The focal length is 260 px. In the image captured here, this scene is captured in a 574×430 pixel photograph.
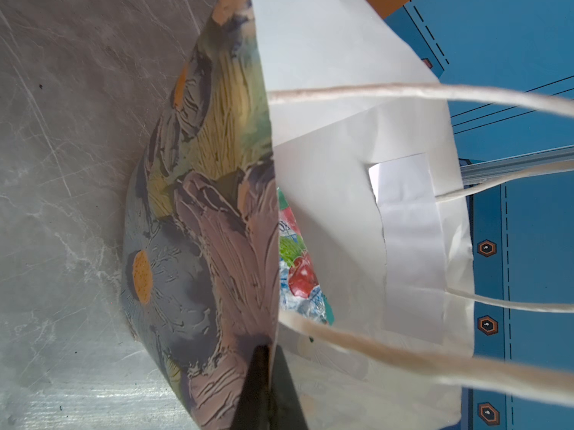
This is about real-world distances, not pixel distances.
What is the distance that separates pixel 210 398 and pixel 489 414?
91.7 cm

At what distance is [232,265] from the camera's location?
9.1cm

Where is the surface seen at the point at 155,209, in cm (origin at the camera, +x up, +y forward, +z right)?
(0.3, 13.6, -7.2)

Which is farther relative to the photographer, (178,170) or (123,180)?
(123,180)

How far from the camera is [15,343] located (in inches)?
8.18

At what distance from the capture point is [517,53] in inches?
19.02

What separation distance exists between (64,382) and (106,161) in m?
0.20

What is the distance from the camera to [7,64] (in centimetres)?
21.5

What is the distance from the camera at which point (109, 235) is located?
0.26 m

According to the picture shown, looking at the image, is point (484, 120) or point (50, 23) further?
point (484, 120)

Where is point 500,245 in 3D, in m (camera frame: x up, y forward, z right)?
(-0.086, 0.810, 0.635)

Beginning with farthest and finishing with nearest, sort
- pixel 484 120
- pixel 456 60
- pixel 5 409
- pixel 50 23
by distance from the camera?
pixel 484 120 > pixel 456 60 > pixel 50 23 > pixel 5 409

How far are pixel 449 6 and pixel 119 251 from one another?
0.57 meters

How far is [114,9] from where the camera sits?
0.27 m

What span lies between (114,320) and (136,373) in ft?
0.20

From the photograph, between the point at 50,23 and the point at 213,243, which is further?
the point at 50,23

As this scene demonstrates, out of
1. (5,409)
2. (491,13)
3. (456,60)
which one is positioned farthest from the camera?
(456,60)

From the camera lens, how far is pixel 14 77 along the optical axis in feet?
0.71

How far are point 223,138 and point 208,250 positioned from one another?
0.04 m

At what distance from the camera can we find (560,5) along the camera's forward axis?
1.334 feet

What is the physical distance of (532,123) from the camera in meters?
0.63

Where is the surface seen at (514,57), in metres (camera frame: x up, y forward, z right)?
(0.267, 0.490, 0.410)

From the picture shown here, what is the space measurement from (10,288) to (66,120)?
0.15 metres
